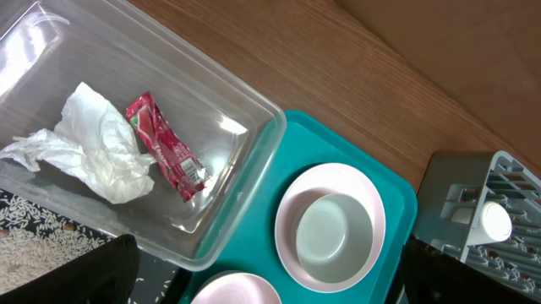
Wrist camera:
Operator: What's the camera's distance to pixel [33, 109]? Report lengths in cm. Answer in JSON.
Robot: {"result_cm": 30.4}
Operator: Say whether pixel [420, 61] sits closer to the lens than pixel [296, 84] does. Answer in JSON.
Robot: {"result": false}
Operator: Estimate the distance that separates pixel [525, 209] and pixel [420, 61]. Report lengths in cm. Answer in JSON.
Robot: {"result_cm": 33.8}
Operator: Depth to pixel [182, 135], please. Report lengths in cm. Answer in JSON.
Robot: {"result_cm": 35.5}
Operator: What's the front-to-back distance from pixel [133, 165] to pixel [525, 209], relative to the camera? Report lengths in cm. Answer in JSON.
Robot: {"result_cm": 20.1}
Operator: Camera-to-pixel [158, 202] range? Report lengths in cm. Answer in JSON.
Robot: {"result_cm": 34.0}
